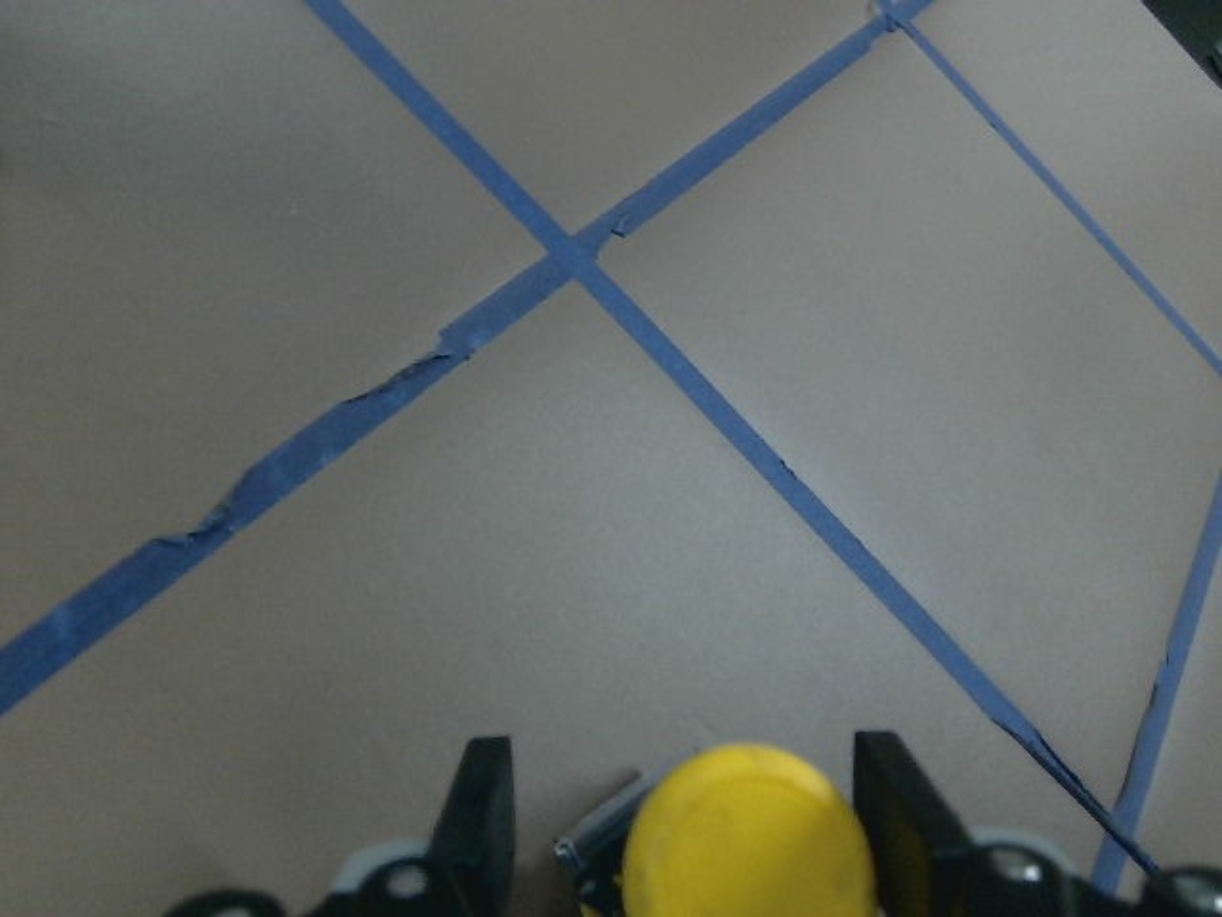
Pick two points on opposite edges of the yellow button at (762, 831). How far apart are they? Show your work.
Physical span ~ 3.4 cm
Edges: (632, 831), (862, 831)
Span in the image = 862 - 632 = 230 px
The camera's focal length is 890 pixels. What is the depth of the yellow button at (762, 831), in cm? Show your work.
Depth = focal length * physical span / span in the image = 890 * 3.4 / 230 = 13.2 cm
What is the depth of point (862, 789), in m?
0.140
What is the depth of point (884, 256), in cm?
32.3
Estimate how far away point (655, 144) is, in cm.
29.3
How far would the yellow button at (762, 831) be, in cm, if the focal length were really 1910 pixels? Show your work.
Depth = focal length * physical span / span in the image = 1910 * 3.4 / 230 = 28.2 cm
